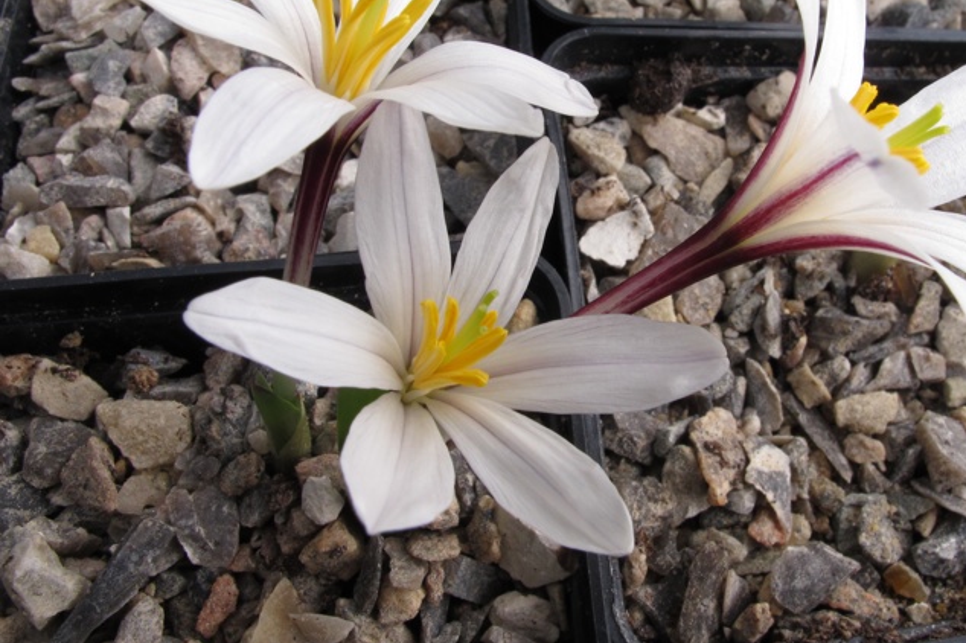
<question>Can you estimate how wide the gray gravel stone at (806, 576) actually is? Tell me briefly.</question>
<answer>About 0.8 centimetres across.</answer>
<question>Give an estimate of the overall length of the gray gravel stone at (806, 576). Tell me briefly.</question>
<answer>close to 1.3 centimetres</answer>
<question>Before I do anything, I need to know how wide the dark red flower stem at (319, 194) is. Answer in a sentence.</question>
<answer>I'd estimate 0.4 centimetres.</answer>
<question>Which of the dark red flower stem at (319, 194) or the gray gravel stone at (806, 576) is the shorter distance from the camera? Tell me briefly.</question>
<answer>Closer: the dark red flower stem</answer>
